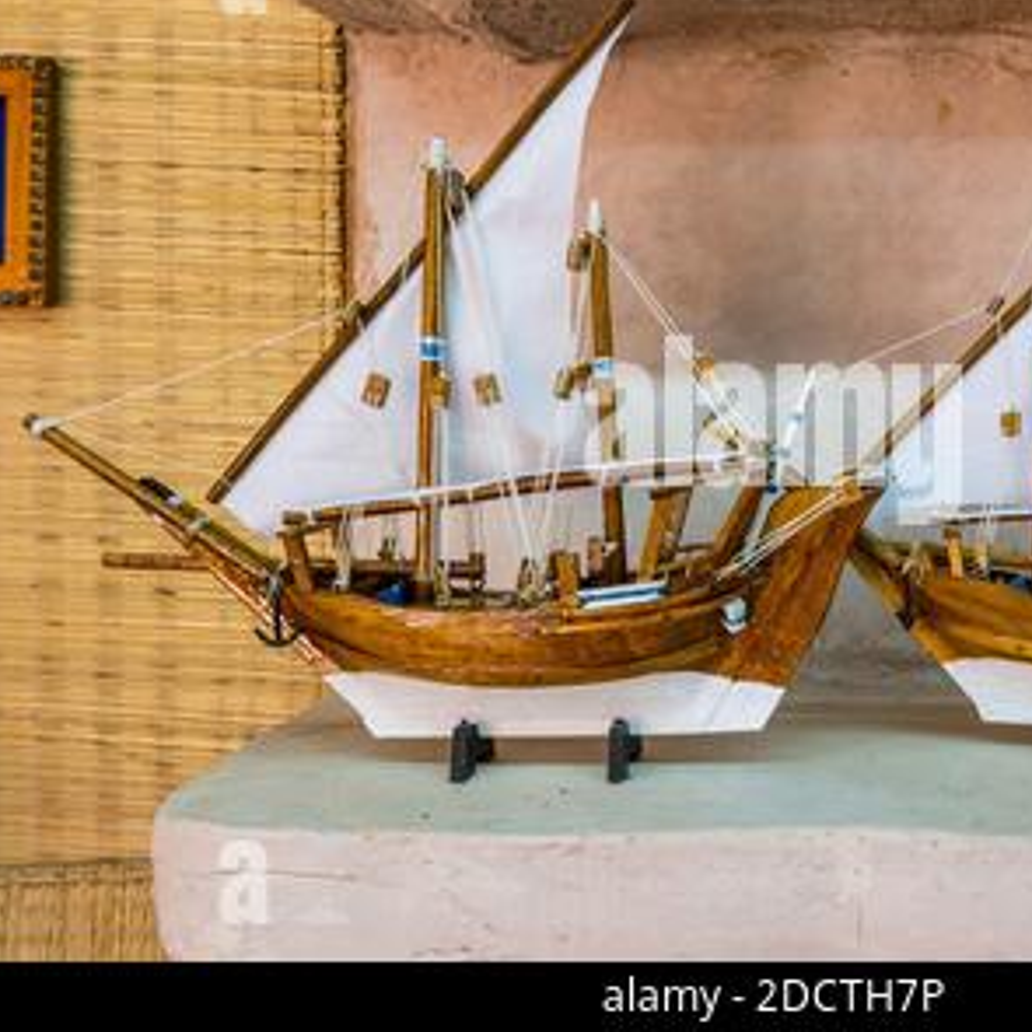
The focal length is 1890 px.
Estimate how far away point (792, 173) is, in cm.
135.0
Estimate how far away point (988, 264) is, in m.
1.350
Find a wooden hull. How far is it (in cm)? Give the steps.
Location: (543, 641)
Opposite edges: (26, 425), (809, 641)
Size in the image = √((809 − 26)² + (641 − 425)²) = 812 px
Real size ≈ 47.9 cm
Depth = focal length × real size ÷ size in the image = 1890 × 47.9 ÷ 812 = 111.5 cm
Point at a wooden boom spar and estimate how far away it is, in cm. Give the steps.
Location: (529, 488)
Opposite edges: (285, 519), (760, 463)
Size in the image = √((760 − 285)² + (519 − 463)²) = 478 px
Real size ≈ 28.7 cm
Depth = focal length × real size ÷ size in the image = 1890 × 28.7 ÷ 478 = 113.5 cm
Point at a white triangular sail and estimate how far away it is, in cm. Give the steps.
Location: (477, 348)
Opposite edges: (274, 529), (620, 26)
Size in the image = √((620 − 274)² + (529 − 26)²) = 611 px
Real size ≈ 37.0 cm
Depth = focal length × real size ÷ size in the image = 1890 × 37.0 ÷ 611 = 114.5 cm
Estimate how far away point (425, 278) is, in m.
1.127
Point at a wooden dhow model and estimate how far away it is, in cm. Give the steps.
Location: (505, 488)
Opposite edges: (337, 334), (764, 718)
Size in the image = √((764 − 337)² + (718 − 334)²) = 574 px
Real size ≈ 34.5 cm
Depth = focal length × real size ÷ size in the image = 1890 × 34.5 ÷ 574 = 113.6 cm
